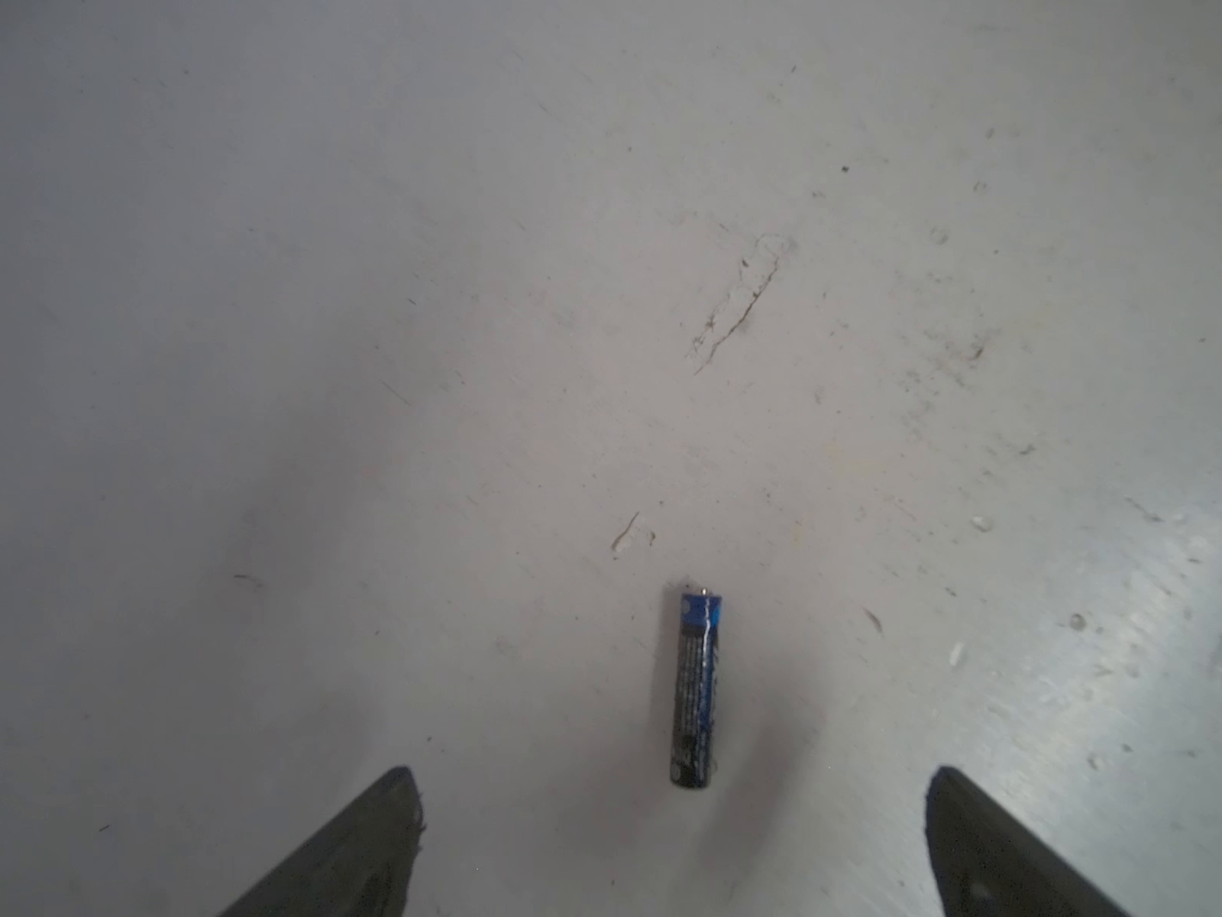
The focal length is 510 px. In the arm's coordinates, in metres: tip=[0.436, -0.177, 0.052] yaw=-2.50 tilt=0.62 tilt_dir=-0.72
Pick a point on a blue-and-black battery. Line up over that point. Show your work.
Blue-and-black battery: at (700, 603)
Spot straight below the gripper: (679, 745)
Error right in the image: about 0.006 m
Error up in the image: about 0.032 m
Image right, in the arm's axes = (cos(yaw), sin(yaw)) = (cos(-2.50), sin(-2.50)) = (-0.801, -0.598)
Image up, in the arm's axes = (-sin(yaw), cos(yaw)) = (0.598, -0.801)
Move = error right * image right + error up * image up = 0.006 * (-0.801, -0.598) + 0.032 * (0.598, -0.801) = (0.014, -0.029) m
New position = tip + move = (0.436, -0.177) + (0.014, -0.029) = (0.450, -0.206) m
Length of the move = sqrt(0.014^2 + (-0.029)^2) = 0.032 m
Lined up before moving (within 0.02 m)? 0.032 >= 0.02, so no
